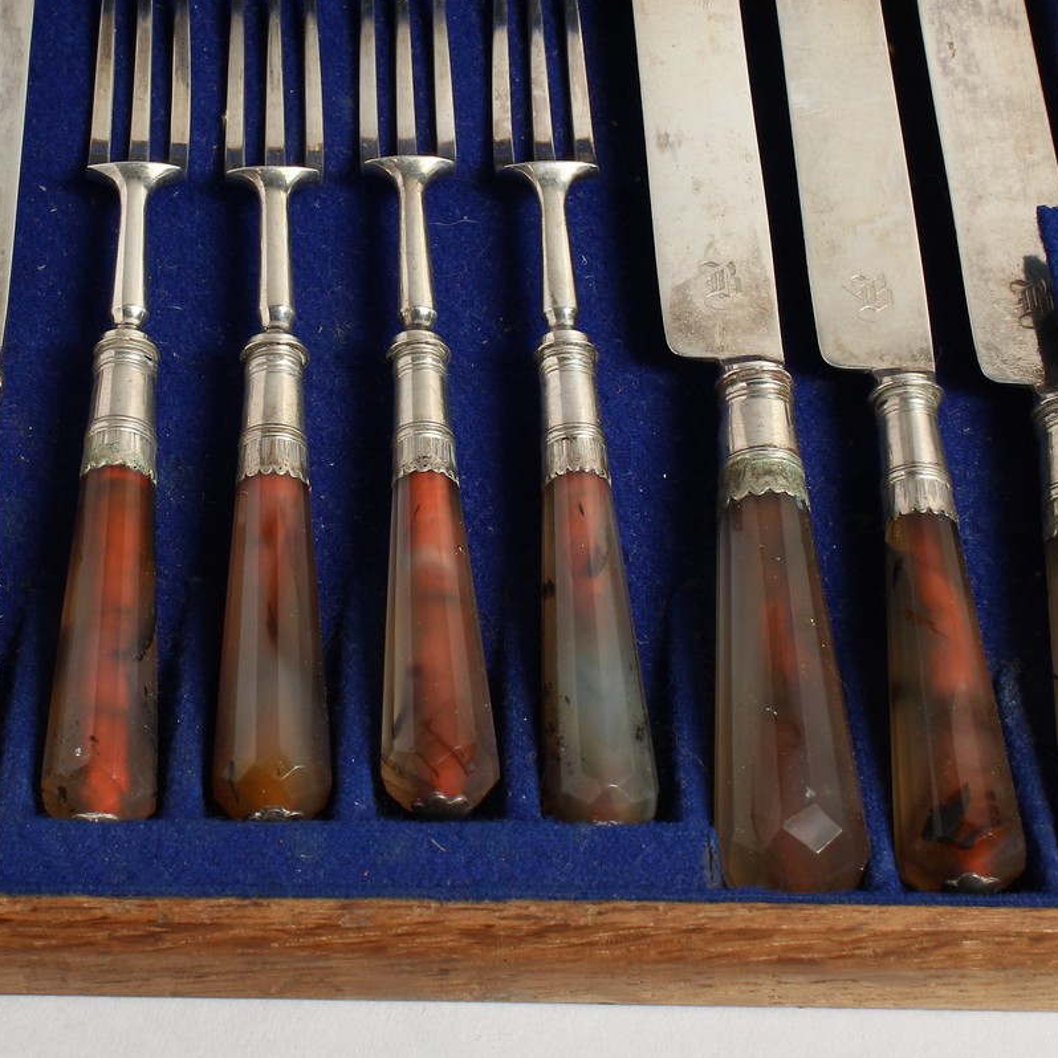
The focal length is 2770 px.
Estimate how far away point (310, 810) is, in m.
0.48
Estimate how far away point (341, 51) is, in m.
0.58
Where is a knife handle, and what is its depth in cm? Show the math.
Pixel: (776, 663)
Opposite edges: (751, 361), (798, 890)
Apparent size = sqrt((798 - 751)^2 + (890 - 361)^2) = 531 px
True size ≈ 9.3 cm
Distance = focal length * true size / apparent size = 2770 * 9.3 / 531 = 48.5 cm
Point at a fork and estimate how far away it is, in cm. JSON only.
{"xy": [426, 451], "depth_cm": 51.0}
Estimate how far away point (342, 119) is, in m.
0.57
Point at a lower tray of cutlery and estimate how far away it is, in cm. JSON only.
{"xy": [207, 302], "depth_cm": 55.1}
